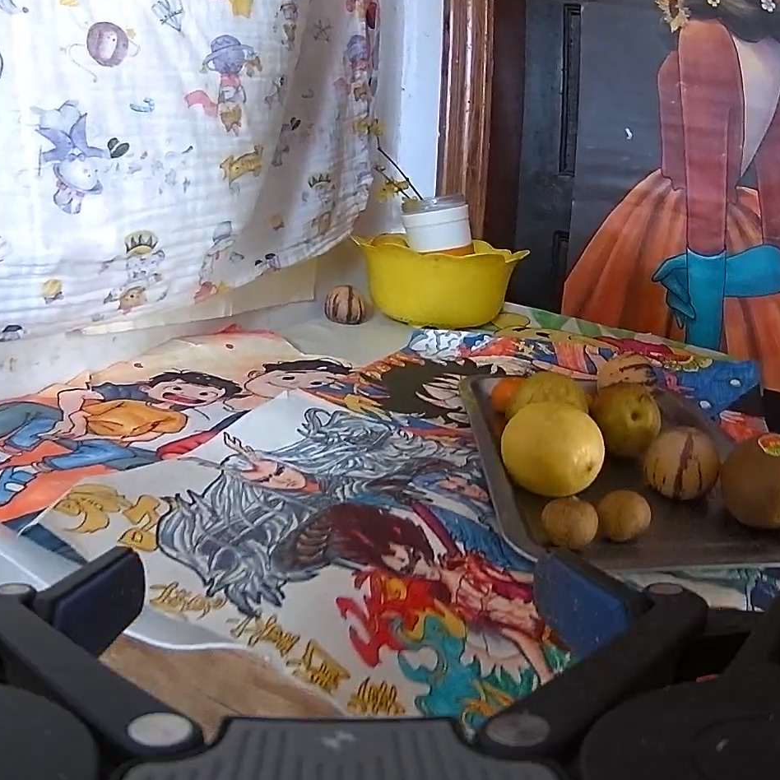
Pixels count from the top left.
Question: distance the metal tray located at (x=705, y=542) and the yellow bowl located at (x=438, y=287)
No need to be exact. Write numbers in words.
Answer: Four hundred sixty-seven millimetres.

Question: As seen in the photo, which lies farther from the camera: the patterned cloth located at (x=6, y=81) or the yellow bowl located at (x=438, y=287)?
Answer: The yellow bowl.

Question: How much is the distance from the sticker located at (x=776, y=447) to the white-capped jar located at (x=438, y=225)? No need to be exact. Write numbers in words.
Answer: Four hundred ninety-three millimetres.

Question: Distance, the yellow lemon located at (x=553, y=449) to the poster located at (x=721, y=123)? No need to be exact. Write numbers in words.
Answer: Eight hundred eighty-one millimetres.

